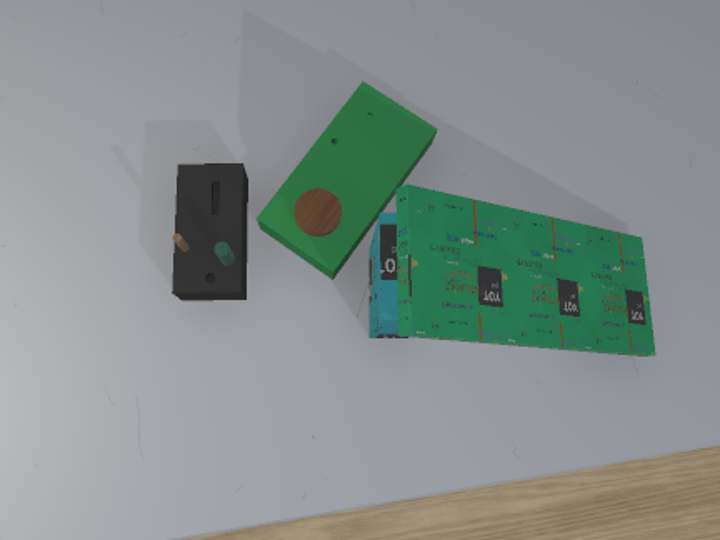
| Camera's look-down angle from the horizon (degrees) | 77° |
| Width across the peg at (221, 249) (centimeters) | 1 cm |
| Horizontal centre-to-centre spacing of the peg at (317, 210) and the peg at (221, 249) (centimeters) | 8 cm |
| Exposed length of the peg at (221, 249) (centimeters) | 3 cm |
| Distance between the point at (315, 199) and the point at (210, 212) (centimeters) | 8 cm |
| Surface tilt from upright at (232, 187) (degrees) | 90° |
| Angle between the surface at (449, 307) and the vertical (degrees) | 60° |
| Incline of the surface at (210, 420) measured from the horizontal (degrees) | 0° |
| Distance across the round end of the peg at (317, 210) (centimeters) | 4 cm |
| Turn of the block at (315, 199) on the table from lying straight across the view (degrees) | 55° |
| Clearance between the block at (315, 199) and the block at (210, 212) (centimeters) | 1 cm |
